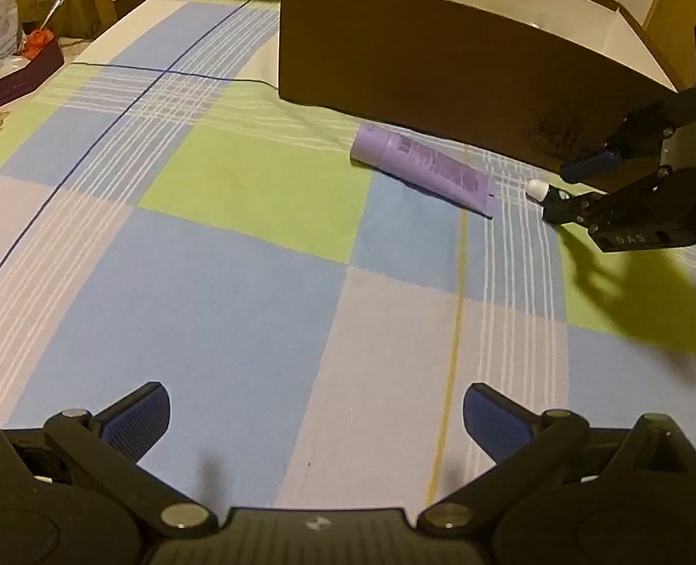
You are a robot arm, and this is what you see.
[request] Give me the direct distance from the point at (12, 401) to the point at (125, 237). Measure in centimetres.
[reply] 12.4 cm
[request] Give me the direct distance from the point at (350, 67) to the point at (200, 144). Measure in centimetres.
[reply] 13.0 cm
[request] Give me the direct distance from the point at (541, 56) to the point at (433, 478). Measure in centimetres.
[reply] 28.4 cm
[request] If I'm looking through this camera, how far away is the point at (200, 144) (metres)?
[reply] 0.315 m
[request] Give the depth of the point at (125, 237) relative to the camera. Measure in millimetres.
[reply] 258 mm
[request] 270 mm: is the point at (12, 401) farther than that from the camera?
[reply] no
